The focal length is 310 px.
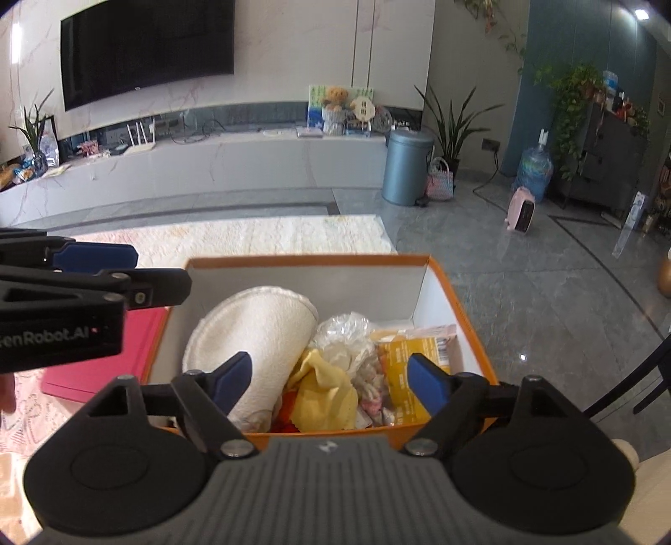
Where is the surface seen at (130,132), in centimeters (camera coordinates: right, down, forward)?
(-125.1, -93.8, 149.3)

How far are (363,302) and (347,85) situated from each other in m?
1.680

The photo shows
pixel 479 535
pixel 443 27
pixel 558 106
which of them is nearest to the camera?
pixel 479 535

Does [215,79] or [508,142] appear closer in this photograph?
[215,79]

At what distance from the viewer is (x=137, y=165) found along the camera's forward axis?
1.454 meters

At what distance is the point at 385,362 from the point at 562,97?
8.149 ft

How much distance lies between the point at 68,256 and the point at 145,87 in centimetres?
185.2

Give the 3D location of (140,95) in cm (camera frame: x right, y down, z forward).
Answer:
(-115.2, -113.6, 138.3)

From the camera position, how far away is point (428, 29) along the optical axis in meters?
1.359

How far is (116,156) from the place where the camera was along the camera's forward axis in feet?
4.631

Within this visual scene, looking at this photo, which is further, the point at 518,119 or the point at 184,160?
the point at 518,119

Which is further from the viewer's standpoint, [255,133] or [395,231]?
[255,133]

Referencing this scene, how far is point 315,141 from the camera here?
155.3 cm

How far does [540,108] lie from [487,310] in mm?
1801

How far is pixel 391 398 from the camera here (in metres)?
0.287

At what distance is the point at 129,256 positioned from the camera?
0.529 feet

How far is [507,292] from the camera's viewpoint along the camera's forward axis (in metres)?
1.117

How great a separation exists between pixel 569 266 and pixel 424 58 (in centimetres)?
145.5

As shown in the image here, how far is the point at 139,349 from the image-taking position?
0.739 feet

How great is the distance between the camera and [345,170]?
1683 mm

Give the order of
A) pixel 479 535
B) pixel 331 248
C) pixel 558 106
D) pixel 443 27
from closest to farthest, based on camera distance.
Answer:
pixel 479 535, pixel 331 248, pixel 443 27, pixel 558 106

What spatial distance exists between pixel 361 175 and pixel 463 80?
0.976 meters

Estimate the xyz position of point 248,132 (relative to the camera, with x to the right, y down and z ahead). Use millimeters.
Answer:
(-478, -872, 1630)
